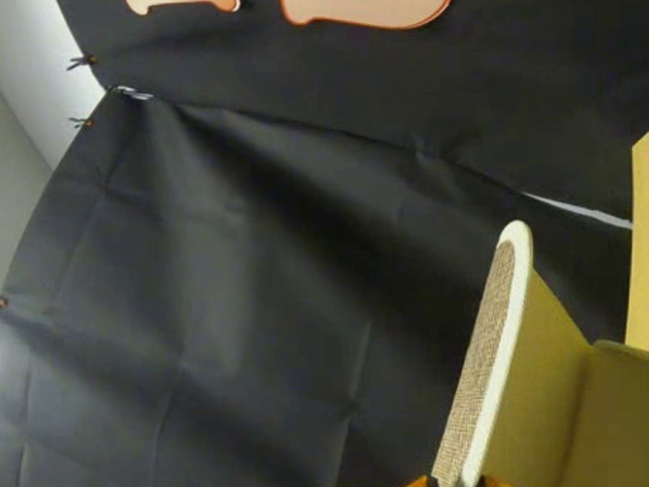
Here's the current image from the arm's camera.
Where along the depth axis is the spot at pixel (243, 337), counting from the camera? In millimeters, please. 943 mm
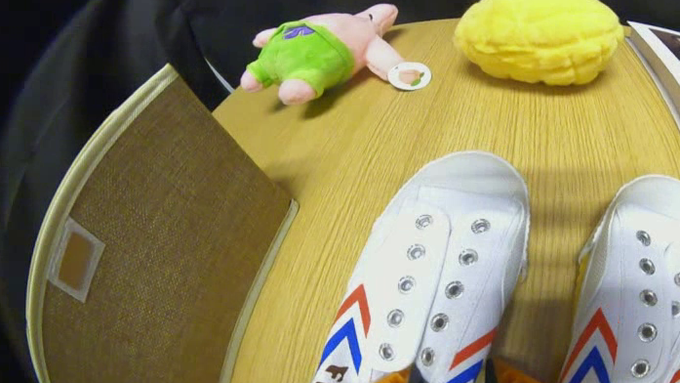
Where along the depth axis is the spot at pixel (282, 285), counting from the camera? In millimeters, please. 210 mm
